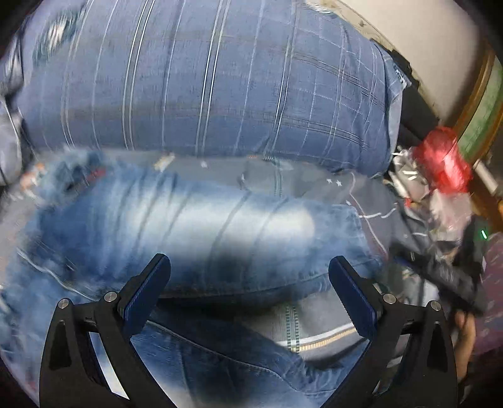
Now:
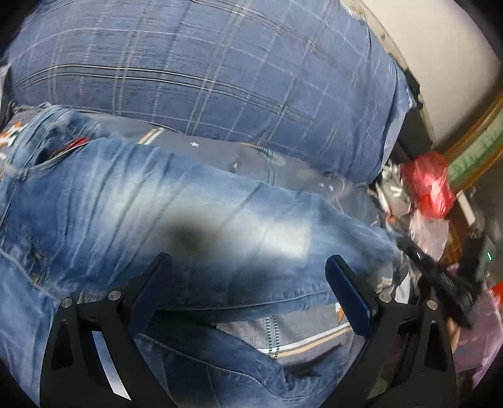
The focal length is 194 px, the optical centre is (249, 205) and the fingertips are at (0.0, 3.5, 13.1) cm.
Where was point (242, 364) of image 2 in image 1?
[260, 357]
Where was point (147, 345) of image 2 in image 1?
[165, 336]
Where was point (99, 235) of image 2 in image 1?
[123, 244]
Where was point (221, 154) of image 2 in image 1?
[229, 169]
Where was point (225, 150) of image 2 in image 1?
[233, 165]
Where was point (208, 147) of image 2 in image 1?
[218, 165]
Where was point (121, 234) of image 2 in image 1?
[142, 242]
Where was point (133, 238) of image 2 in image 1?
[152, 244]
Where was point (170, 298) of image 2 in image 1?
[184, 287]
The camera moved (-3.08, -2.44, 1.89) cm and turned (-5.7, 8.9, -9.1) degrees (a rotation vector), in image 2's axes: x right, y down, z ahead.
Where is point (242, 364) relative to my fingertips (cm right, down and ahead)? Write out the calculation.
Same point in image 1: (260, 357)
Lens distortion: too large to triangulate
Depth by eye: about 15.2 cm
Right of the camera: about -0.8 cm
Down from the camera: about 16.7 cm
From the fingertips = (right, down, depth) - fingertips = (-0.8, 16.7, 15.2) - (0.0, 3.5, 13.1) = (-0.8, 13.2, 2.1) cm
Would the fingertips close on that exact spot? no
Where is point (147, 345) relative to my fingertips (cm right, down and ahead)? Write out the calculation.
Same point in image 1: (165, 336)
Lens distortion: too large to triangulate
Depth by eye: about 11.4 cm
Right of the camera: about -8.5 cm
Down from the camera: about 11.8 cm
From the fingertips = (right, down, depth) - fingertips = (-8.5, 11.8, 11.4) - (0.0, 3.5, 13.1) = (-8.5, 8.3, -1.7) cm
Would the fingertips close on that exact spot? no
